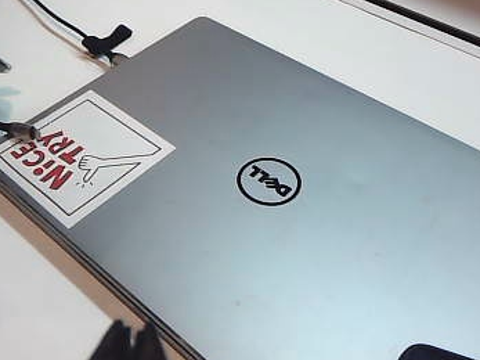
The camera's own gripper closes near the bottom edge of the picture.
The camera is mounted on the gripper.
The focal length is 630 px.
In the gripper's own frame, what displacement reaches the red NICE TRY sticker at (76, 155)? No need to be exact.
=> 7cm left / 16cm down / 27cm forward
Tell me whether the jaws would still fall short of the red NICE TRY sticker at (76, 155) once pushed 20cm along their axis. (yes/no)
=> yes
